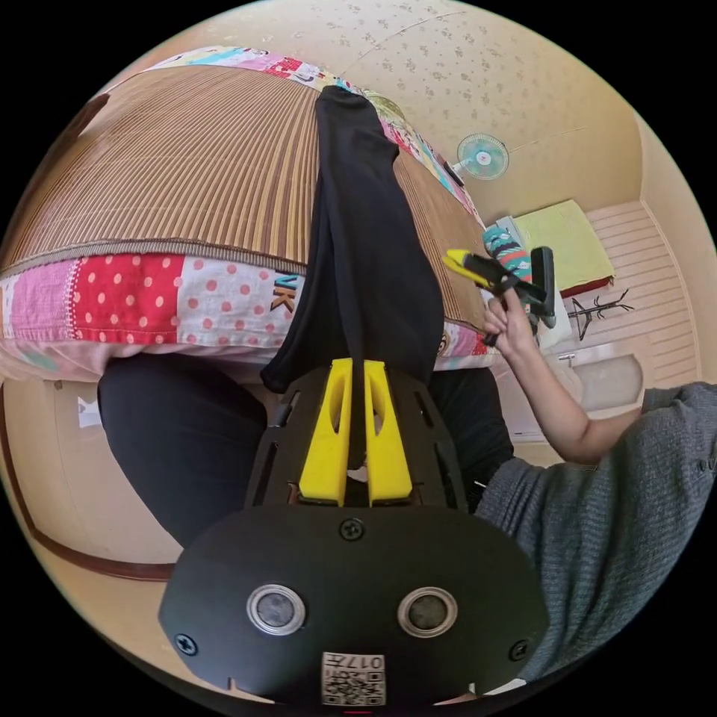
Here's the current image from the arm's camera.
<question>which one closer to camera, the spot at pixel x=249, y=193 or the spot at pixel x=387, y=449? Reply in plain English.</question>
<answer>The spot at pixel x=387, y=449 is in front.</answer>
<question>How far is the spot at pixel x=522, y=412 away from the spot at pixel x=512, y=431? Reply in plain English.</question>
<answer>That's roughly 266 millimeters.</answer>
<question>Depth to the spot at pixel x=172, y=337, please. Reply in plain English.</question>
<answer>Roughly 134 millimeters from the viewpoint.</answer>
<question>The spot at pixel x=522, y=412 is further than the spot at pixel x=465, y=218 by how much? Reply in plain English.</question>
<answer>Roughly 1268 millimeters farther from the camera.</answer>
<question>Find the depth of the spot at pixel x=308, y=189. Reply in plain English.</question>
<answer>That's 214 millimeters.</answer>
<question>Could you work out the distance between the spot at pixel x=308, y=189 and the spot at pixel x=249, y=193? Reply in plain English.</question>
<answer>It's about 89 millimeters.</answer>
